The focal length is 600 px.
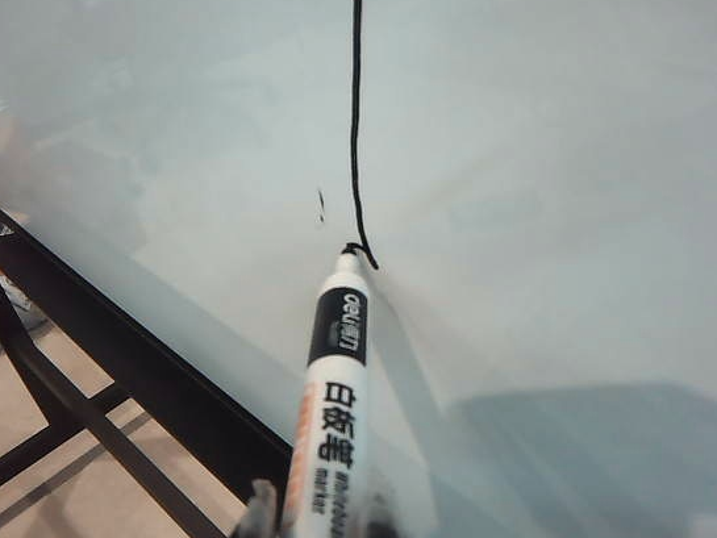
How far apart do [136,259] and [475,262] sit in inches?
10.48

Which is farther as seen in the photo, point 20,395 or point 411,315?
point 20,395

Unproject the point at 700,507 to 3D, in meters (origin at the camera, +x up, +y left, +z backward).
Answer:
(-0.059, -0.085, -0.147)

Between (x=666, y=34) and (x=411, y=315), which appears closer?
(x=666, y=34)

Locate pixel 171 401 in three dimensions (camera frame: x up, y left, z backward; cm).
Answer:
(-8.4, 11.8, -38.1)

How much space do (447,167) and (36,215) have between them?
0.44 meters

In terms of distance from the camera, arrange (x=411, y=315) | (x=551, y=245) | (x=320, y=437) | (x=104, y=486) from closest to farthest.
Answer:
1. (x=320, y=437)
2. (x=551, y=245)
3. (x=411, y=315)
4. (x=104, y=486)

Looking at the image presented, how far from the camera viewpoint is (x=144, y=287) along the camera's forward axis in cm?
38.4

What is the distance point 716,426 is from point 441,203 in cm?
8.3

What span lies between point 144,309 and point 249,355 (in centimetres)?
13.0

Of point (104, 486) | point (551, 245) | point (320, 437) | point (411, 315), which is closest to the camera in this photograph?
point (320, 437)

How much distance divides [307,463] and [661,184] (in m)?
0.08

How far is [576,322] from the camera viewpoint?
146 millimetres

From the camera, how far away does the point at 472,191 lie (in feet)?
0.49

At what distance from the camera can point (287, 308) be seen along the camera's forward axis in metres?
0.26

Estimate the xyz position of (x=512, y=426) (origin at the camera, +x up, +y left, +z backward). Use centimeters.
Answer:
(-4.9, -4.8, -18.4)

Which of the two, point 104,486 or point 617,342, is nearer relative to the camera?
point 617,342

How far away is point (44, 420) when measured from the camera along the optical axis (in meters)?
1.37

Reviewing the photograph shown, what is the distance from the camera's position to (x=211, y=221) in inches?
10.56

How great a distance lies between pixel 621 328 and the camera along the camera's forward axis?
137 mm

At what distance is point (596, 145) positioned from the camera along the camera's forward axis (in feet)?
0.39

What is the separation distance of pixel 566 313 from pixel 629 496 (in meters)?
0.06

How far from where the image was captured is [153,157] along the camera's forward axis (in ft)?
0.92
